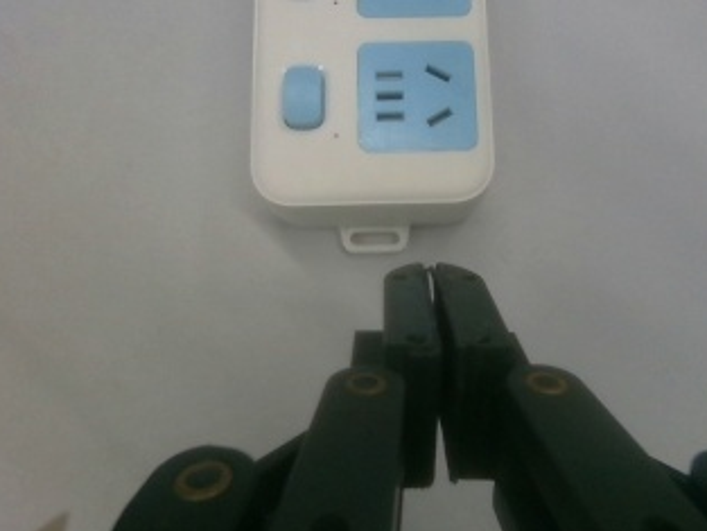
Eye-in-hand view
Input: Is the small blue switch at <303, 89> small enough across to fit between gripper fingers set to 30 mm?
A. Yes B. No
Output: A
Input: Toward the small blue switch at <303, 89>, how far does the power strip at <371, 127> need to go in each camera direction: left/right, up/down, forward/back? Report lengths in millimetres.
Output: 20 mm left, 12 mm up and 2 mm forward
